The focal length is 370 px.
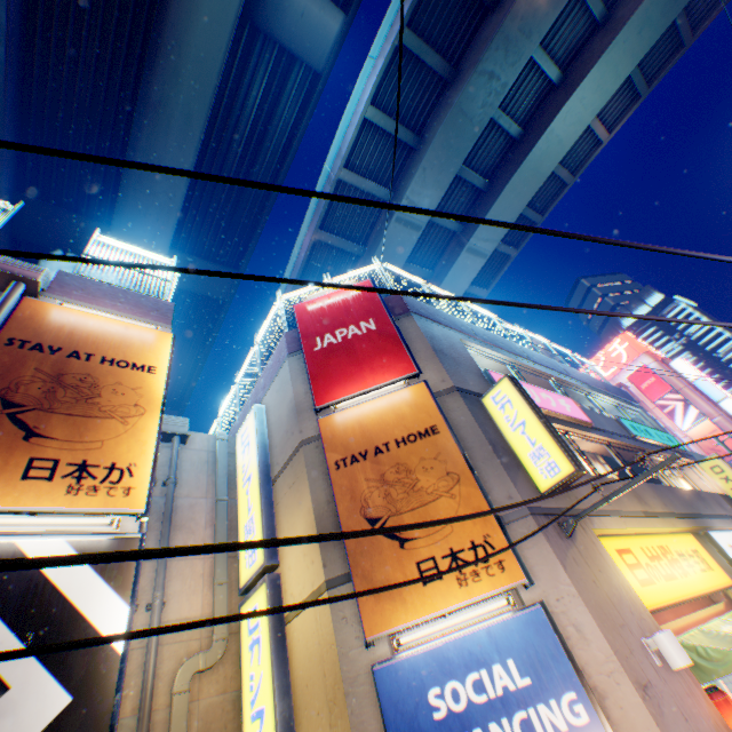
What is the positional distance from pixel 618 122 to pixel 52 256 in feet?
96.4

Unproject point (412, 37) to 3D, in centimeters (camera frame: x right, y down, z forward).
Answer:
(208, -1475, 1642)

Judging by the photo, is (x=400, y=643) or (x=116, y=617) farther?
(x=400, y=643)

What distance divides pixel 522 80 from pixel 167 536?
81.6ft

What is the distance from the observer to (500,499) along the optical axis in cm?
668

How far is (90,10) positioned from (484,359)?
20.2 meters

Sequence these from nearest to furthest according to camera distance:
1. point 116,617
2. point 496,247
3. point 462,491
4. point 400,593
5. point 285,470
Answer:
point 116,617, point 400,593, point 462,491, point 285,470, point 496,247

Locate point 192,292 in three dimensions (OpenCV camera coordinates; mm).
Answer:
(-10911, -4645, 23047)

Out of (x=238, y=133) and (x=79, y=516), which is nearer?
(x=79, y=516)

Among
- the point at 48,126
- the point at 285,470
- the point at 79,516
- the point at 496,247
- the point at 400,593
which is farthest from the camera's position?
the point at 496,247

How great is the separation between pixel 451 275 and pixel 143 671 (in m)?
23.2

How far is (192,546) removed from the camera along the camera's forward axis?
158cm

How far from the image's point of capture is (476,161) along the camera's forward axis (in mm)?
21172

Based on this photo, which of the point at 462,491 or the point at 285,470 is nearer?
the point at 462,491

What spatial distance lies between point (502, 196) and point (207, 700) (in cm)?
2434

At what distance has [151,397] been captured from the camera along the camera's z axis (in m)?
6.95

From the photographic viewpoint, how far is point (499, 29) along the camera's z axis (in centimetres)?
1586

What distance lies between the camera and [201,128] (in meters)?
16.5

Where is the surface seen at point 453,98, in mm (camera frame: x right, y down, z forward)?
(4202, -12827, 17578)

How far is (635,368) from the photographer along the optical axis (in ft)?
160

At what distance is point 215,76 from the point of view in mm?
15383

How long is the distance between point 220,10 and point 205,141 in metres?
5.31

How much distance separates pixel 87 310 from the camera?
7715mm
